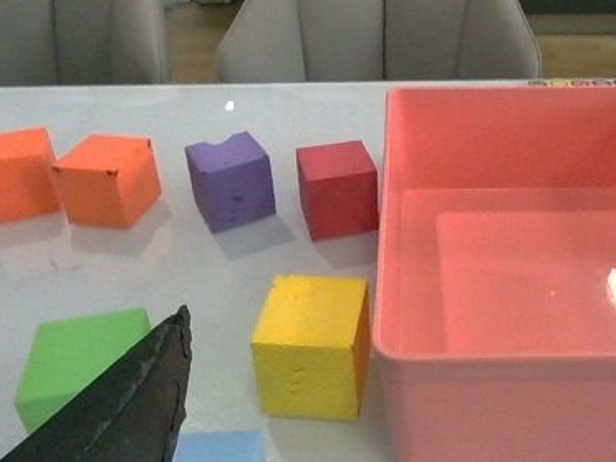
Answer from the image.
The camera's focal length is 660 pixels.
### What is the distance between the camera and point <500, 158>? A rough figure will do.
59 centimeters

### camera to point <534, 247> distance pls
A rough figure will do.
53 centimeters

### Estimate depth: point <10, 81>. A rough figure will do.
114 centimeters

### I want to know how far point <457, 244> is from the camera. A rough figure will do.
55 centimeters

